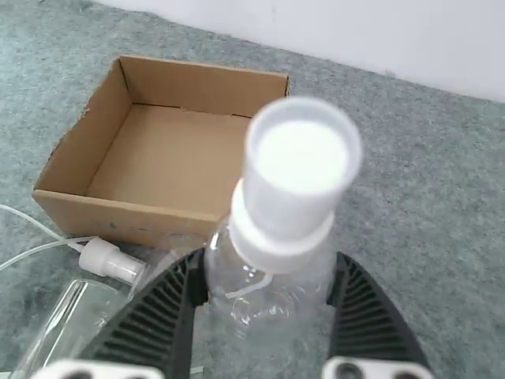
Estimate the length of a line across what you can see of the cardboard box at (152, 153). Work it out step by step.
Physical size ≈ 15.3 cm
Edge pixels: (110, 239), (197, 64)
Size in pixels = √((197 - 110)² + (239 - 64)²) = 195 px
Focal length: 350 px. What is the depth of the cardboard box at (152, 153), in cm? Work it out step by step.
Depth = focal length × physical size / size in pixels = 350 × 15.3 / 195 = 27.5 cm
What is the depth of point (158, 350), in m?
0.09
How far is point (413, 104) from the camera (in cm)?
34.0
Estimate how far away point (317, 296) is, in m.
0.11
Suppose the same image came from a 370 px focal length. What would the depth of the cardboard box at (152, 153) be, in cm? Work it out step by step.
Depth = focal length × physical size / size in pixels = 370 × 15.3 / 195 = 29.0 cm
